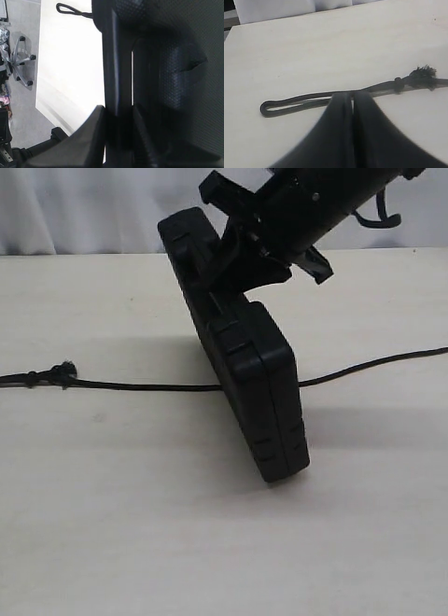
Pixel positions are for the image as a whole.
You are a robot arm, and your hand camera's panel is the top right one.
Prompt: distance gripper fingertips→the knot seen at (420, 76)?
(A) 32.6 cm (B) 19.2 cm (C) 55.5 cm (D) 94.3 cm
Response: (A)

